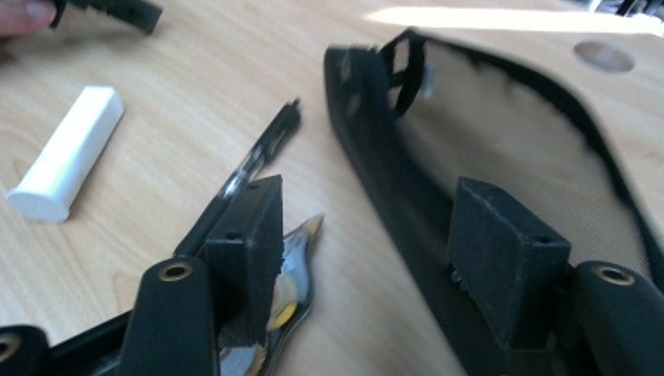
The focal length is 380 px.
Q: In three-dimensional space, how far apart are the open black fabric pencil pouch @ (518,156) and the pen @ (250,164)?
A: 6.8 in
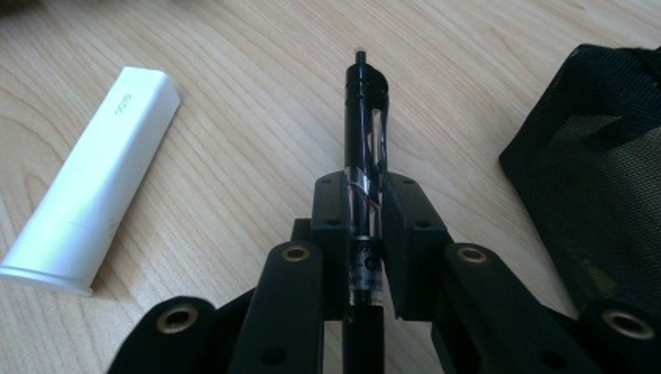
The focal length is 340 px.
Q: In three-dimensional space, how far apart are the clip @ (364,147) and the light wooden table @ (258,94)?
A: 2.9 in
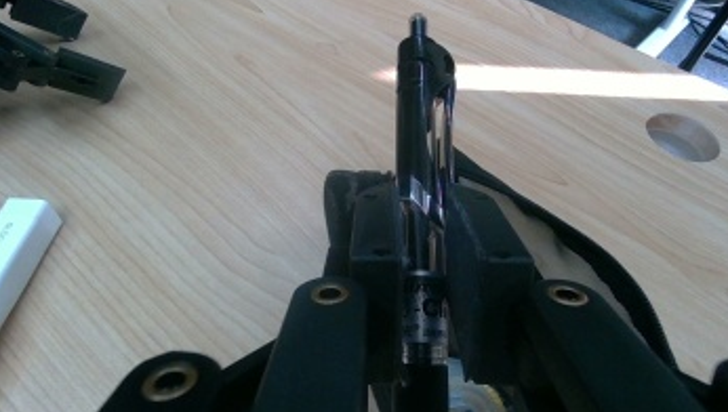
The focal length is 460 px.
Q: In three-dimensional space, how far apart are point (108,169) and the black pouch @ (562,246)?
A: 9.6 in
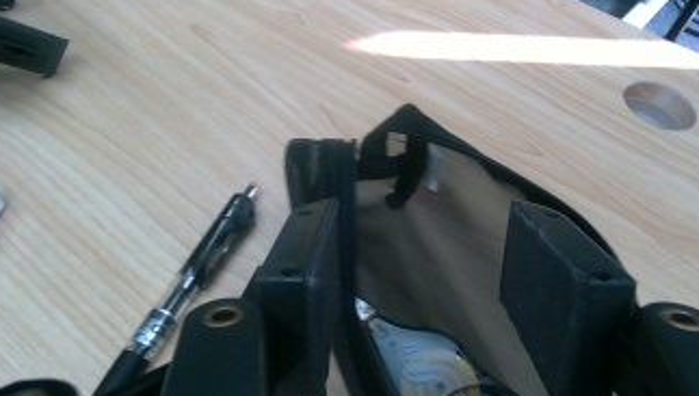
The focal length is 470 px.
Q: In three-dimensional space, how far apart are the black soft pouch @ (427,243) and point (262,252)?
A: 3.2 in
